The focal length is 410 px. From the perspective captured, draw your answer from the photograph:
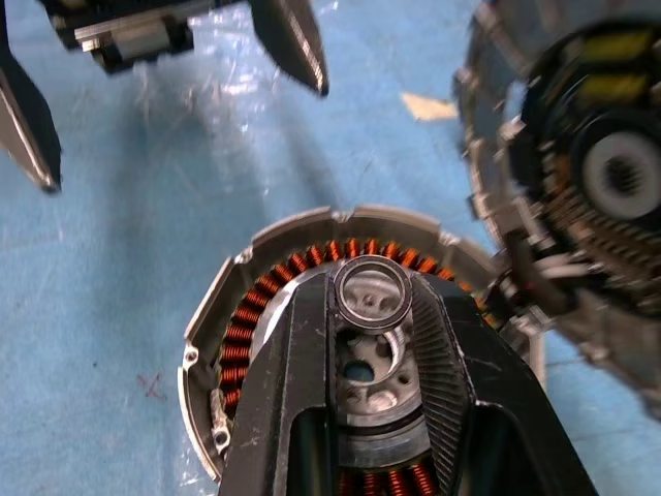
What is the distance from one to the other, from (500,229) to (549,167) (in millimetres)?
25

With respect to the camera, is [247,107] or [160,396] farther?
[247,107]

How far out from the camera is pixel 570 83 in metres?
0.076

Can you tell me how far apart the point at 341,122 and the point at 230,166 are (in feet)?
0.209

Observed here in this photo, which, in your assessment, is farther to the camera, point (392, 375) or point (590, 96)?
point (392, 375)

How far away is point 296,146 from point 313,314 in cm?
14.3

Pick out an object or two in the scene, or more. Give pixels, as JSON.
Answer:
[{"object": "small silver ring", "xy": [372, 295]}]

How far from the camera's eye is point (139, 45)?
0.149 m

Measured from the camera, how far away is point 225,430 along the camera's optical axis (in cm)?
10.0

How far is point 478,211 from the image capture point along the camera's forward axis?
11.6cm

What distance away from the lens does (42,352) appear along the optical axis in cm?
13.7

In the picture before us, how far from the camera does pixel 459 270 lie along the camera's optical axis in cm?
12.8

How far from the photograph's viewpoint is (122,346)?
138 mm

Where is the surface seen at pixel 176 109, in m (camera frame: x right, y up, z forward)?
(-0.084, 0.079, 0.229)

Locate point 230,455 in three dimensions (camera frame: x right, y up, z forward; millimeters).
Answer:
(-13, -28, 55)

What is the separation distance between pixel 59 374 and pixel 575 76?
0.162 metres

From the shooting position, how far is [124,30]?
14.2 centimetres

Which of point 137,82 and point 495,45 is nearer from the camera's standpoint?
point 495,45
